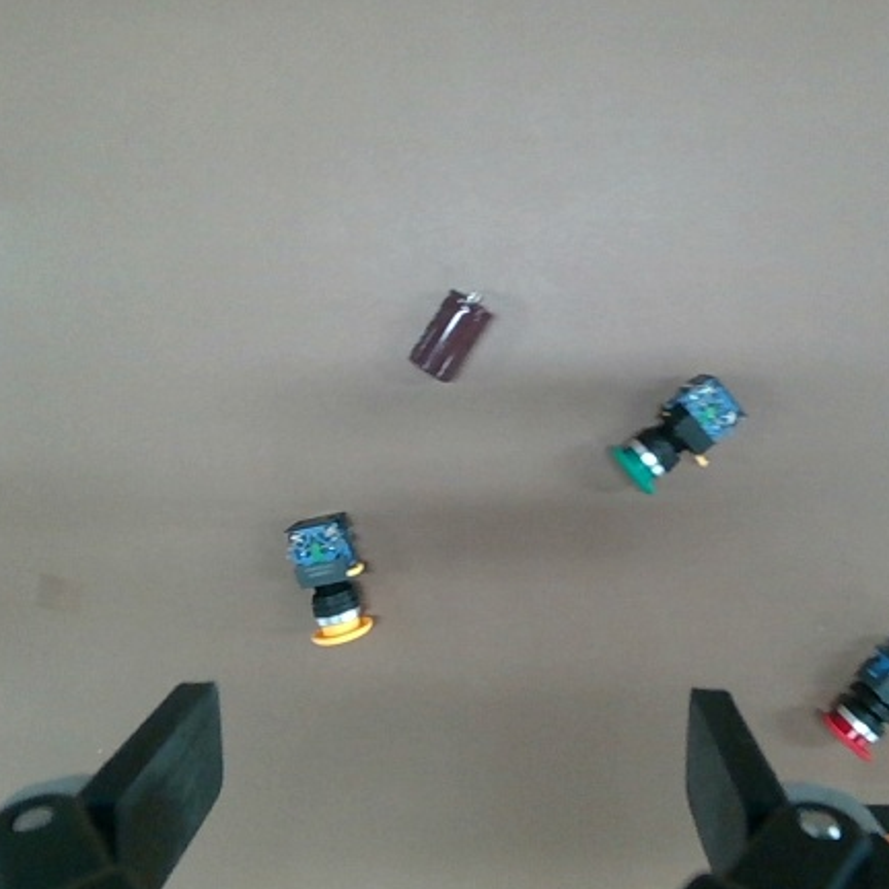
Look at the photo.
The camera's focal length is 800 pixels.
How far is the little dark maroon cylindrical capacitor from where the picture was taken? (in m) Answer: 0.480 meters
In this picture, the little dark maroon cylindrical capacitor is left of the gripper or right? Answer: Left
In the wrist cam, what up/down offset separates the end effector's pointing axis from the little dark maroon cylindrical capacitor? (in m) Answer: 0.061 meters up
